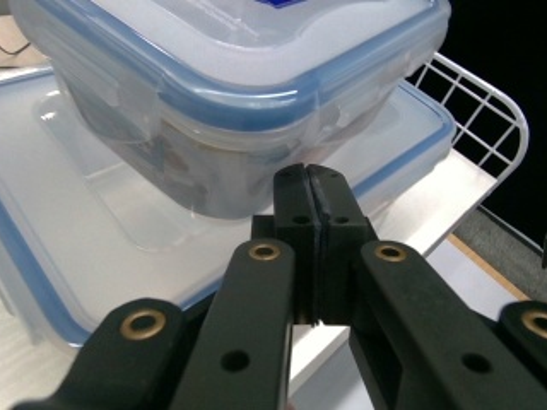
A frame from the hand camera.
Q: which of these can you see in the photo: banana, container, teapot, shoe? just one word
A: container
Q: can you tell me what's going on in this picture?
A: a black gripper with its fingers closed is in front of clear plastic containers with blue-edged lids, stacked on a light surface next to a white wire rack.
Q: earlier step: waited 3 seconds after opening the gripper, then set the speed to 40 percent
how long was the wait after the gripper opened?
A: 3 seconds
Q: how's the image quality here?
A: it's a bit soft and grainy, but the main things are easy to make out.
Q: please estimate depth for the large lid near x=21, y=231
Use m. No need to be exact. Format: JSON
A: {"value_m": 0.11}
Q: What's the camera depth reading for the point at x=445, y=176, in m? No need to be exact. Format: JSON
A: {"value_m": 0.26}
Q: Of the point at x=510, y=296 and the point at x=98, y=240, which one is farther from the camera? Format: JSON
A: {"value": "point at x=510, y=296"}
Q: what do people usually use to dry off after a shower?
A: a towel
